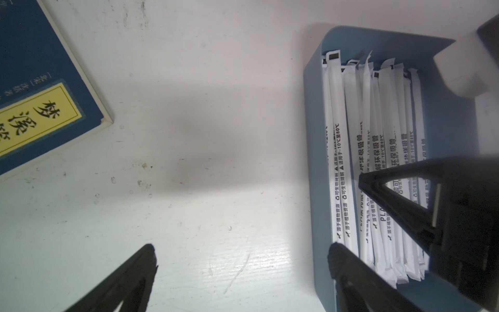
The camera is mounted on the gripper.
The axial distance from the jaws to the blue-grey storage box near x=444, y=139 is 5.3 inches.
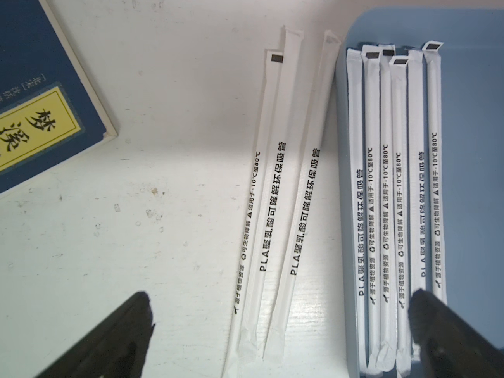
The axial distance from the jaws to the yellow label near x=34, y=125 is 3.8 inches.
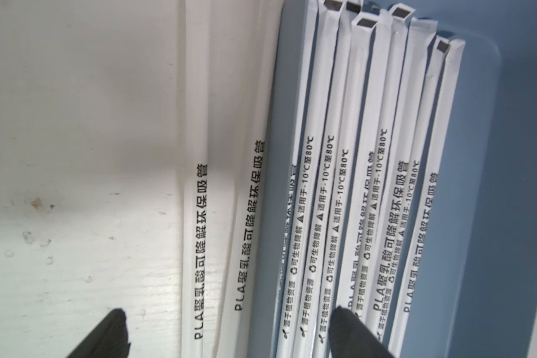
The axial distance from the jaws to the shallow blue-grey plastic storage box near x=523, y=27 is 5.0 inches.
